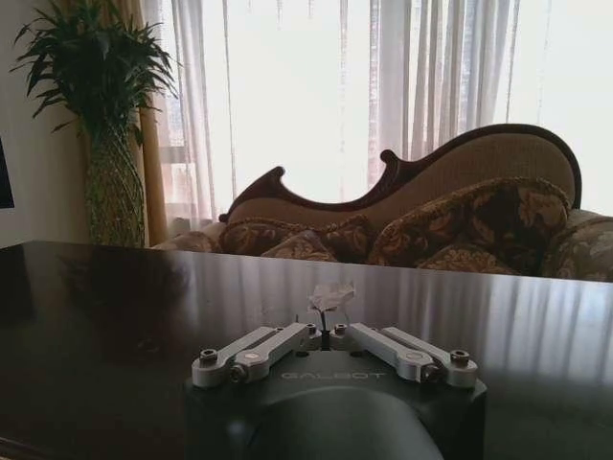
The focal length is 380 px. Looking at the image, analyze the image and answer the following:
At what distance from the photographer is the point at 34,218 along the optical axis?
244.7cm

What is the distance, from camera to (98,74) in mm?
1822

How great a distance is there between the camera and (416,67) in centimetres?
216.4

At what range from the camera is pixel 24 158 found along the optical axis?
7.743 ft

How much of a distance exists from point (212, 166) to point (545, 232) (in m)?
2.05

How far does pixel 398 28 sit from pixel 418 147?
0.69 metres

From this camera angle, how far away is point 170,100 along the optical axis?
2.64 m

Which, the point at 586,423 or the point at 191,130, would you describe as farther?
the point at 191,130

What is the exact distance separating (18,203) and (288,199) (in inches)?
69.97

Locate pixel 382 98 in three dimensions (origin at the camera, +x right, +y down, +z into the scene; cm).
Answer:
(48.0, -80.5, 224.6)

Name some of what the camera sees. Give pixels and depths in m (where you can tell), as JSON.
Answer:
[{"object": "crumpled white paper wad", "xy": [332, 296]}, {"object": "tabletop", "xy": [116, 317], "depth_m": 0.445}]

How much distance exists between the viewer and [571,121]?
6.609 feet

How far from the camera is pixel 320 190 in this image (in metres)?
2.47

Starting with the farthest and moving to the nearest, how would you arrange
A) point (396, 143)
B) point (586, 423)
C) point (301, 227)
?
point (396, 143) > point (301, 227) > point (586, 423)

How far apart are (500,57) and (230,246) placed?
5.873ft

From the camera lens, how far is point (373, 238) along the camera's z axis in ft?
5.35

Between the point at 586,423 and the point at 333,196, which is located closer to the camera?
the point at 586,423

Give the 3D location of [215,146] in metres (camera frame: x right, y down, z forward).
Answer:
(-0.612, -0.598, 2.605)
